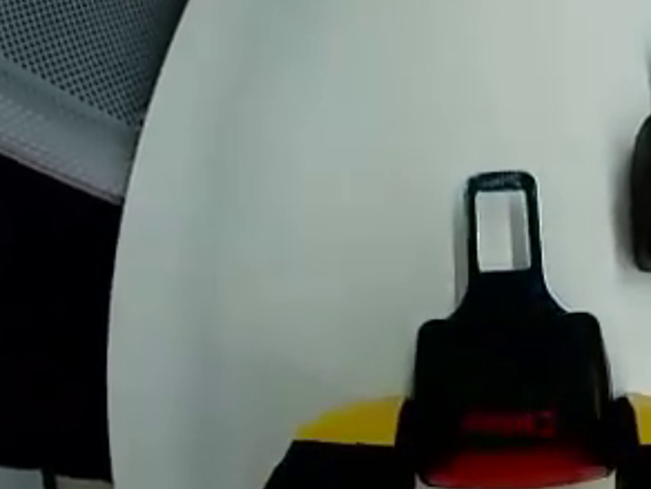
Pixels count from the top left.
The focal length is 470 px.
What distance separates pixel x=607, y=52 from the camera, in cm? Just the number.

14.0

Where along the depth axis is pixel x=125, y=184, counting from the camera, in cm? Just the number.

20.7

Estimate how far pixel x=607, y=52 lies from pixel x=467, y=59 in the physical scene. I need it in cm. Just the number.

5.3

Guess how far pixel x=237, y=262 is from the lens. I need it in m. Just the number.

0.167

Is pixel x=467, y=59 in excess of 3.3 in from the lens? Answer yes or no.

Yes.

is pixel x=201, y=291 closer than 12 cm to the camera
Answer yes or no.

No.

